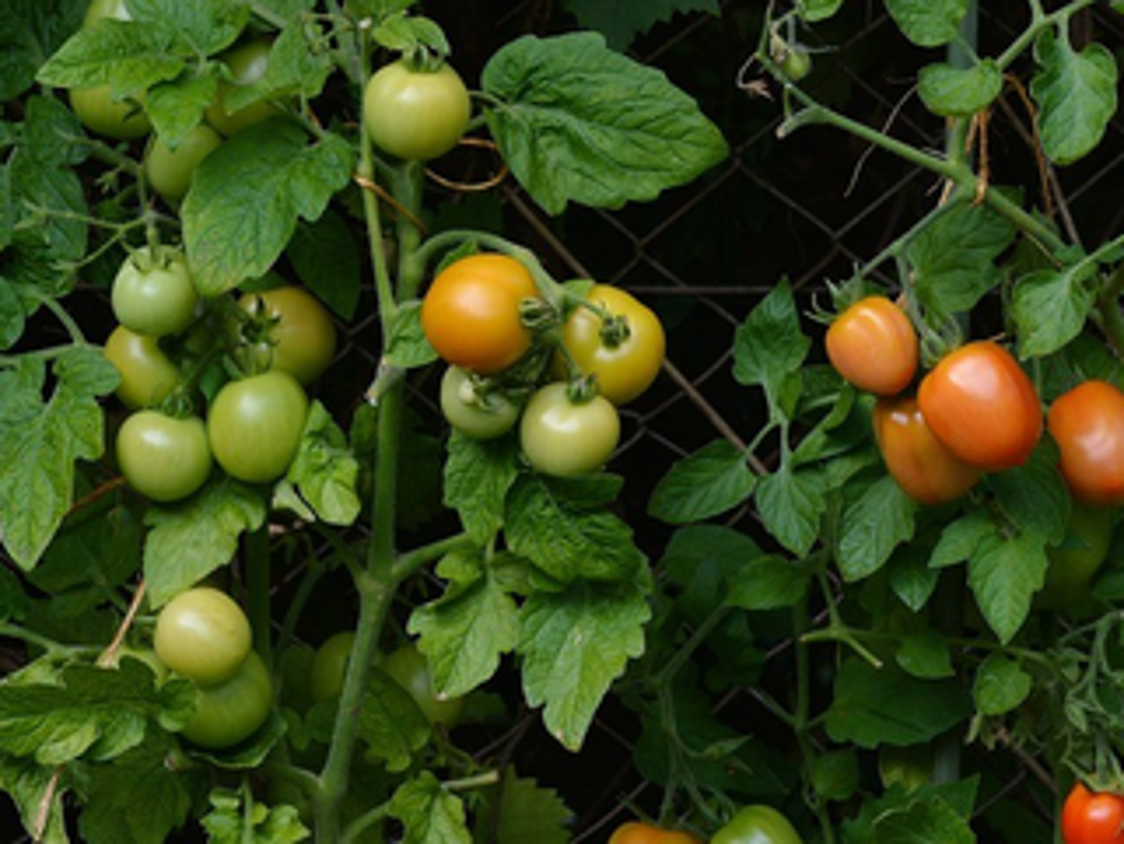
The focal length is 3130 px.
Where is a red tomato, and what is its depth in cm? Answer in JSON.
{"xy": [1101, 443], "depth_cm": 124.4}
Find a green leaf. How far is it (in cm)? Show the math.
Position in the image: (593, 124)
Edge pixels: (481, 85), (712, 166)
Size in the image = √((712 − 481)² + (166 − 85)²) = 245 px
True size ≈ 9.6 cm
Distance from the camera = focal length × true size / size in the image = 3130 × 9.6 / 245 = 122.6 cm
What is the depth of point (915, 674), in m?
1.310
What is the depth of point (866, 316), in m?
1.211
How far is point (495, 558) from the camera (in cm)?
125.6
